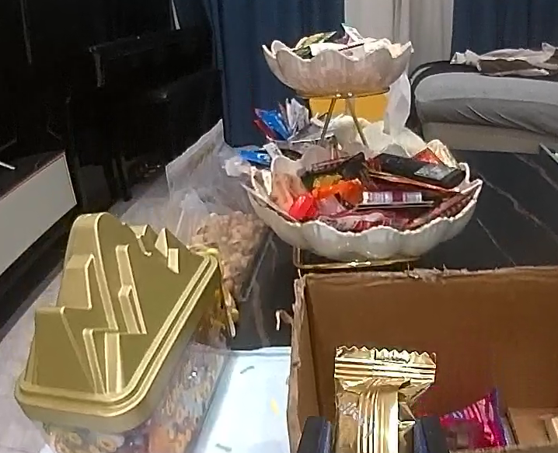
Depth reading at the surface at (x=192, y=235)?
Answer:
It's 54 cm away.
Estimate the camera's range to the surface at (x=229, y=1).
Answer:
Close to 241 cm.
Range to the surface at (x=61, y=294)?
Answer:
Close to 33 cm.
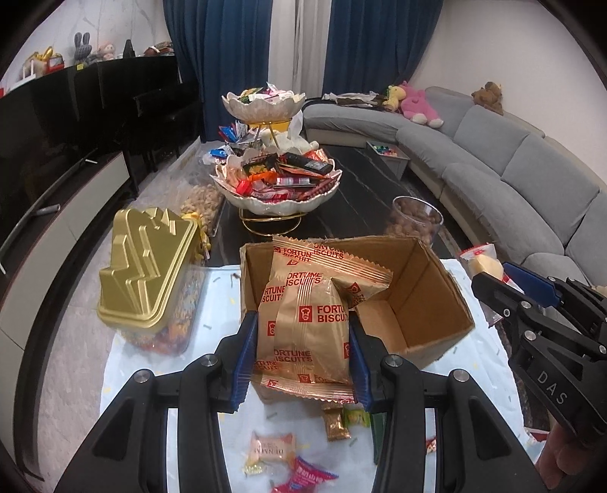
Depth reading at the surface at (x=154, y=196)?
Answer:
It's 138 cm away.
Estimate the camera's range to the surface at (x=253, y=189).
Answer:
Close to 44 cm.
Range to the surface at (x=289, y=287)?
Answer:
Close to 10 cm.
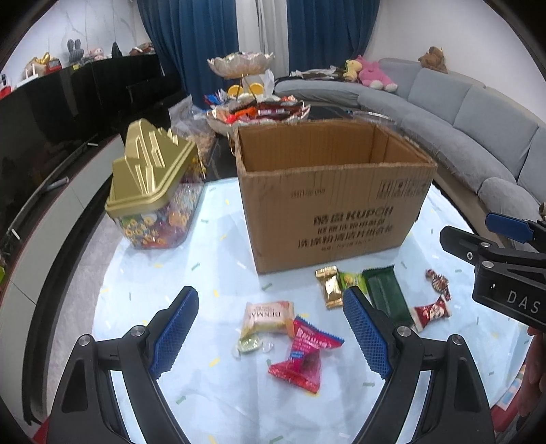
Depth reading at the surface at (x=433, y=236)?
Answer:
It's 30 cm away.
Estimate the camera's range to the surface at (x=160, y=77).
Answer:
Close to 145 cm.
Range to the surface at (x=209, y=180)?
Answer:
Close to 46 cm.
